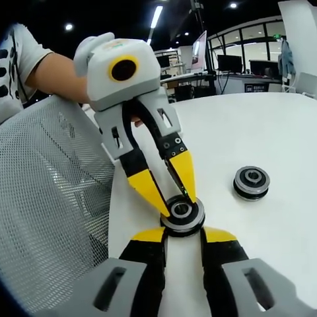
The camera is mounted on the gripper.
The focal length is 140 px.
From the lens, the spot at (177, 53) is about 144 inches away.
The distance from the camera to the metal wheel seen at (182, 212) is 5 inches.
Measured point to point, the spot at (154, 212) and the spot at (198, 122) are 10 inches apart.
